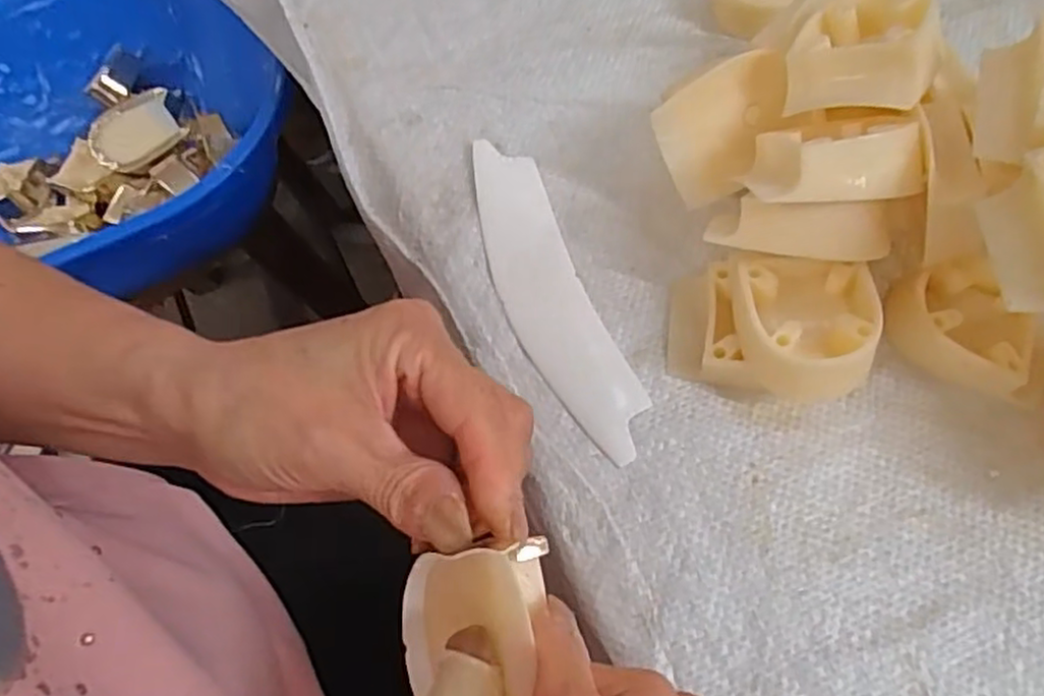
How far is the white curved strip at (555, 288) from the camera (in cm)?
29.7
